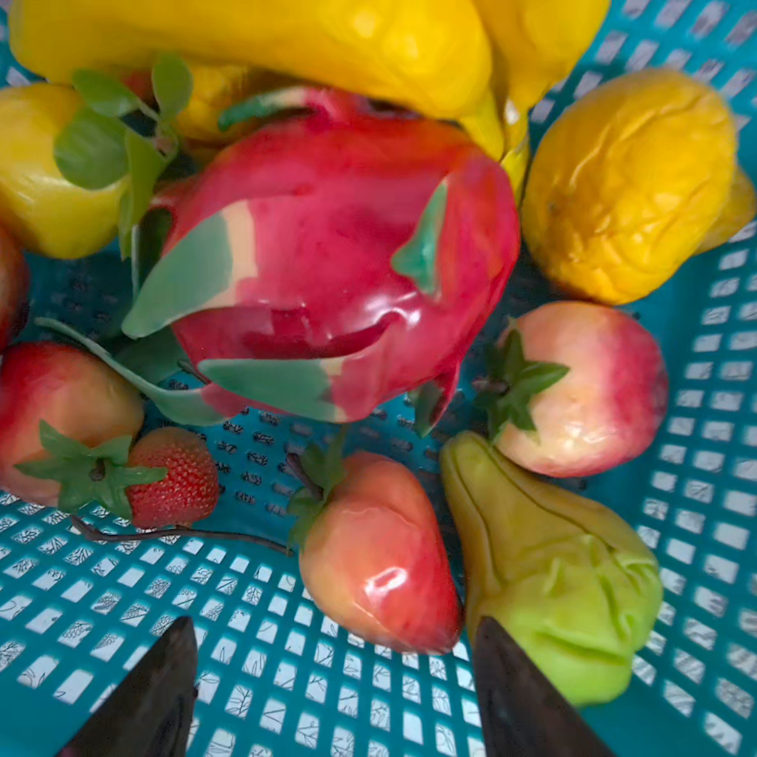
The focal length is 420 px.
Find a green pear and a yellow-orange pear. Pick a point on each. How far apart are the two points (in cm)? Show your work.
Green pear: at (555, 576), depth ≈ 13.0 cm
Yellow-orange pear: at (627, 183), depth ≈ 12.4 cm
Gap in the image plane ≈ 11.2 cm
Depth gap = 13.0 - 12.4 = 0.6 cm
Distance = sqrt(gap in the image plane^2 + depth gap^2) = sqrt(11.2^2 + 0.6^2) = 11.2 cm
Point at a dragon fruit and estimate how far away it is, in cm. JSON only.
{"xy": [325, 262], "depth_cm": 9.8}
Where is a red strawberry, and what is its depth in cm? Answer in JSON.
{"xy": [185, 485], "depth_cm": 16.3}
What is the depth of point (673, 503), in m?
0.156
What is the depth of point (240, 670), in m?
0.131
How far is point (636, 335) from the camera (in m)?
0.142
